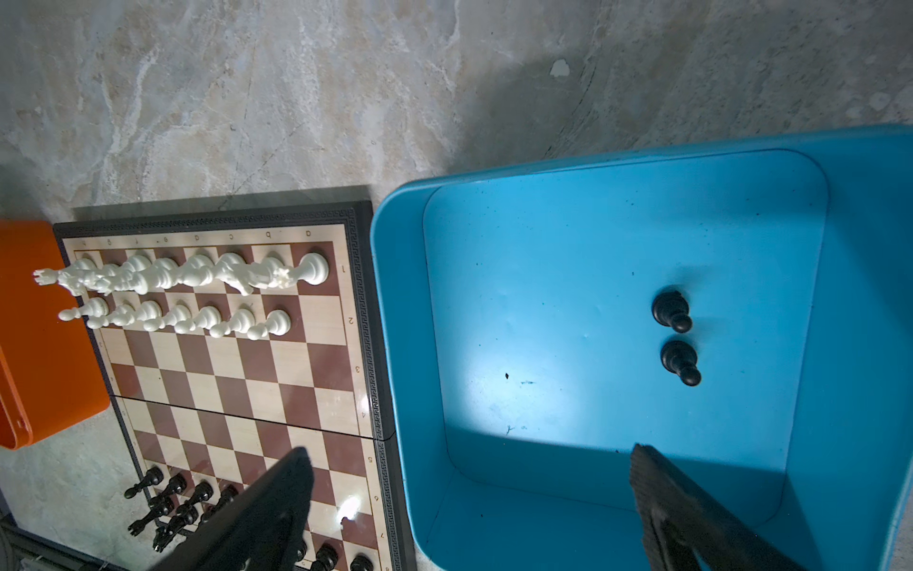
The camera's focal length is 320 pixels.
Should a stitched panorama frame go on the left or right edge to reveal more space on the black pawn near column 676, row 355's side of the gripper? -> right
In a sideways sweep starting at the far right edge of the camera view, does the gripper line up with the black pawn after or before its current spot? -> before
